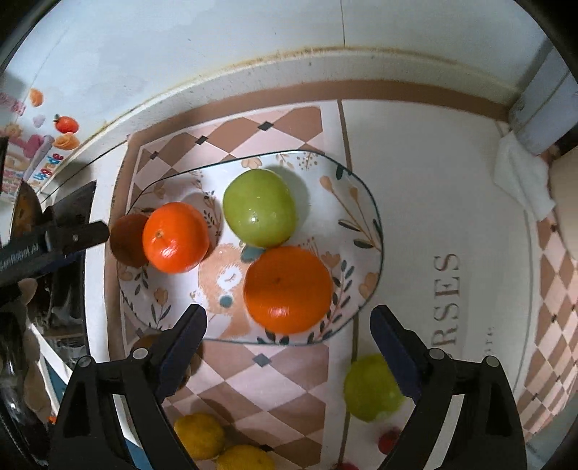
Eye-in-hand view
the camera and the spot at (206, 225) less than 320 mm apart?
(a) Yes
(b) No
Answer: a
I need to know if the spot at (325, 278) is closer than 72 mm to the camera.
(a) Yes
(b) No
Answer: b
Estimate the camera's range to the spot at (335, 59).
(a) 64 mm
(b) 297 mm
(c) 179 mm
(d) 107 mm
Answer: c
Of the two, the spot at (305, 422) and the spot at (367, 103), which one is farther back?
(a) the spot at (367, 103)
(b) the spot at (305, 422)
Answer: a
What's the 3D distance the spot at (122, 337) to the spot at (305, 422)?
(a) 129 mm
(b) 1048 mm
(c) 521 mm
(d) 259 mm
Answer: d
From where this photo was taken, how far away is the spot at (122, 337)?
(a) 142 mm
(b) 228 mm
(c) 366 mm
(d) 89 mm
Answer: b
Could you estimate how far the spot at (207, 268) is from the camera?
(a) 203 mm
(b) 370 mm
Answer: a
